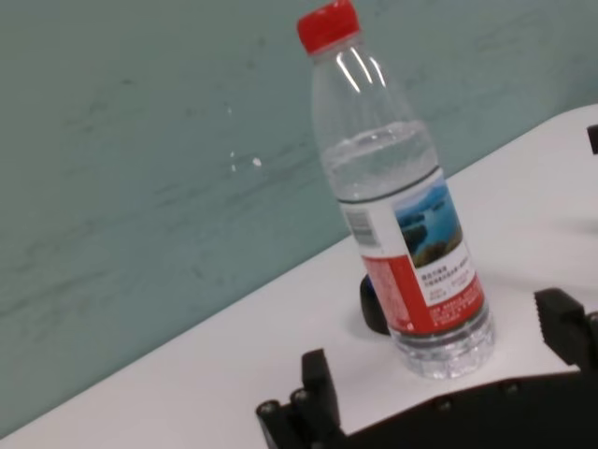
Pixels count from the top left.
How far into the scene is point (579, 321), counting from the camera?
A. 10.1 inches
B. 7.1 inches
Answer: B
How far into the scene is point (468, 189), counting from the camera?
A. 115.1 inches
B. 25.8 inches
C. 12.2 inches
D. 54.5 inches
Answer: B
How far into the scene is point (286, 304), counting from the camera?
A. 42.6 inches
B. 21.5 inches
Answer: B
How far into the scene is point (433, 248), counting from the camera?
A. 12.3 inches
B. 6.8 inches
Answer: A
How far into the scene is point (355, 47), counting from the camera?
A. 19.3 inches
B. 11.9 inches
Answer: B
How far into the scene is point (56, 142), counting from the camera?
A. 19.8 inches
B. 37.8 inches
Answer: A
